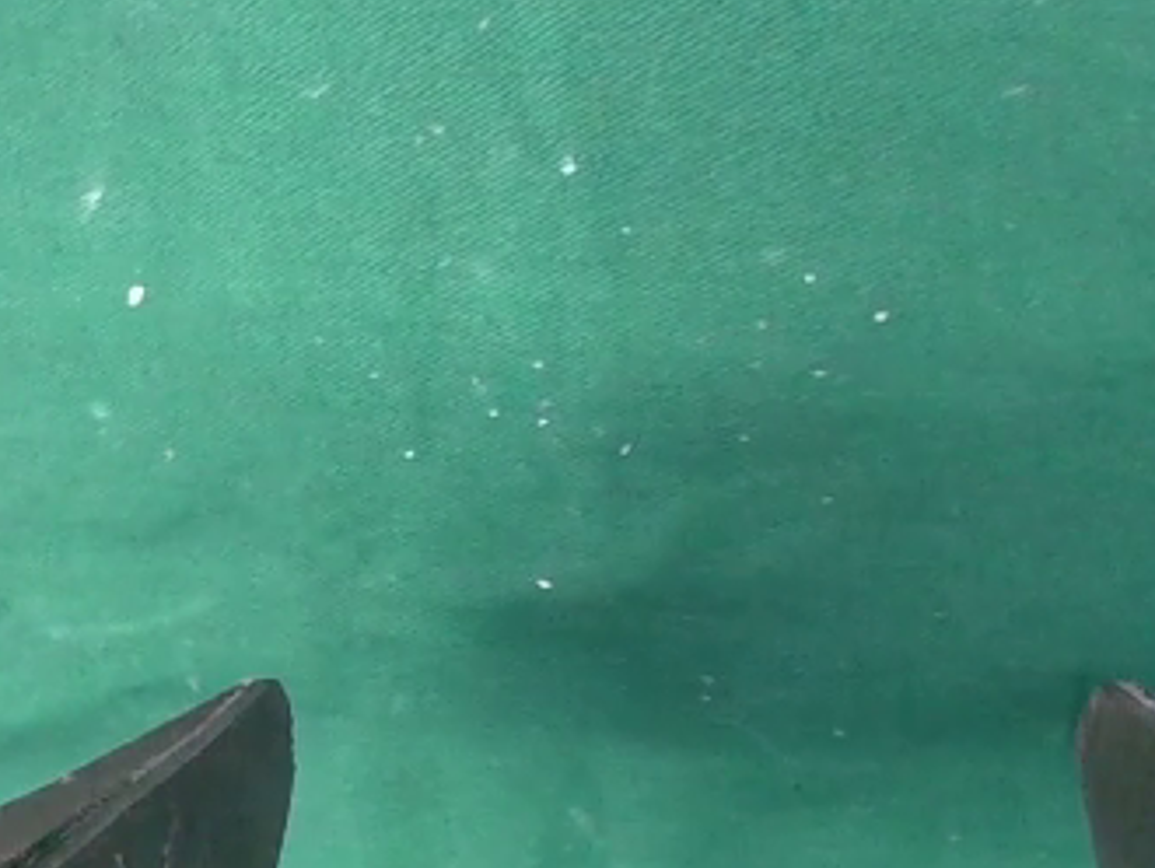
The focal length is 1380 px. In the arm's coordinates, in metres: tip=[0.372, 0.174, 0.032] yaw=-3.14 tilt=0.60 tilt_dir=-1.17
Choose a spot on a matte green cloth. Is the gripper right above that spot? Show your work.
Matte green cloth: pixel (687, 250)
Where the gripper would land: (723, 657)
Offset right in the image ~ -0.003 m
Offset up in the image ~ 0.048 m
Image right, in the arm's axes = (cos(yaw), sin(yaw)) = (cos(-3.14), sin(-3.14)) = (-1.000, -0.002)
Image up, in the arm's axes = (-sin(yaw), cos(yaw)) = (0.002, -1.000)
Move = offset right * image right + offset up * image up = -0.003 * (-1.000, -0.002) + 0.048 * (0.002, -1.000) = (0.003, -0.048) m
Target = tip + move = (0.372, 0.174) + (0.003, -0.048) = (0.375, 0.126) m
Distance to move = sqrt(0.003**2 + (-0.048)**2) = 0.048 m
Lined up (within 0.02 m)? 0.048 >= 0.02, so no
